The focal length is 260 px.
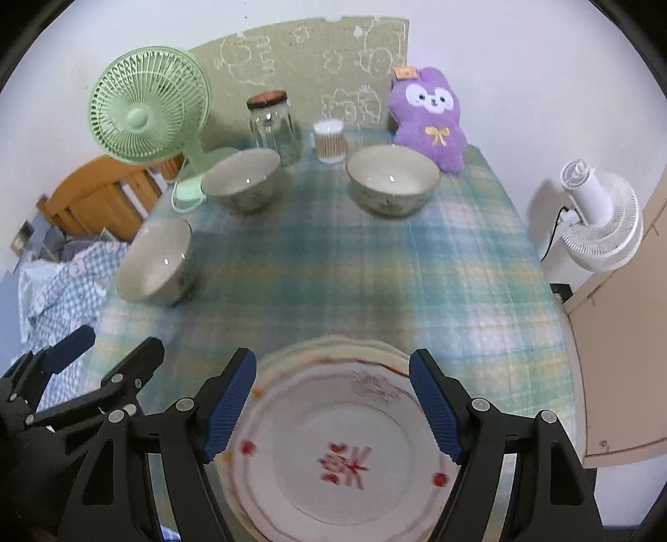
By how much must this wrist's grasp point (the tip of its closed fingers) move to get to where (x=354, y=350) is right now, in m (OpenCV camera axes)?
(0.017, 0.017, 0.081)

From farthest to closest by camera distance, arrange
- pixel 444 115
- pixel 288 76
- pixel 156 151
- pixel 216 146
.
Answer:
pixel 216 146
pixel 288 76
pixel 444 115
pixel 156 151

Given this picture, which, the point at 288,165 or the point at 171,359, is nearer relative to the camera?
the point at 171,359

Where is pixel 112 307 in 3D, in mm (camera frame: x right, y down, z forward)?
(-365, 35, 311)

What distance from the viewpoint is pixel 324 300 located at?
0.950 ft

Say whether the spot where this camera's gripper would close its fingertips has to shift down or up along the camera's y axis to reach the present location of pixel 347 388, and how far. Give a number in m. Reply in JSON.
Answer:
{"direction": "down", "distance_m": 0.046}

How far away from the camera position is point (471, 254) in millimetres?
306

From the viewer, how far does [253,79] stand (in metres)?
0.389

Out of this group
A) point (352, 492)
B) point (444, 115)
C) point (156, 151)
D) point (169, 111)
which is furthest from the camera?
point (444, 115)

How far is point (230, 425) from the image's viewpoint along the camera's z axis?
0.250 feet

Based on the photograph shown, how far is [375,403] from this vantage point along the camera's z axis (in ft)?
0.635

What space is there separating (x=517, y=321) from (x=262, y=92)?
610 mm

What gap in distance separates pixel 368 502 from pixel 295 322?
19.8 centimetres

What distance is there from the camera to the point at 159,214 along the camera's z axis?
1.380ft

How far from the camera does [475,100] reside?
380mm

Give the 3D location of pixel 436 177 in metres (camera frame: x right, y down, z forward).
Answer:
(0.136, -0.142, 0.294)

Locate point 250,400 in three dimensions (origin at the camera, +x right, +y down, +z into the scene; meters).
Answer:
(-0.068, 0.096, 0.193)

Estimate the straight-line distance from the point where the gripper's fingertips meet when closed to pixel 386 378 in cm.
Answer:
8.0

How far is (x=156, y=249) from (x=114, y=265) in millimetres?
646

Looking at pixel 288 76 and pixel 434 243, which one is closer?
pixel 434 243

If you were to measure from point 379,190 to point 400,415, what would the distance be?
0.234 meters

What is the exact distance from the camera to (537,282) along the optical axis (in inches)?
10.77

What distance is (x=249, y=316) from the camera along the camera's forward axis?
0.939 feet

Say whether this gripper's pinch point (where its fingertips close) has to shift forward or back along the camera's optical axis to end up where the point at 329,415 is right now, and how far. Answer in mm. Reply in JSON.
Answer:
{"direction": "forward", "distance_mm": 68}

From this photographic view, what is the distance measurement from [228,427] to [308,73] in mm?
565

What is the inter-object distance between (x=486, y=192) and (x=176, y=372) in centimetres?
54.2

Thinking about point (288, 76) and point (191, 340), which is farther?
point (288, 76)
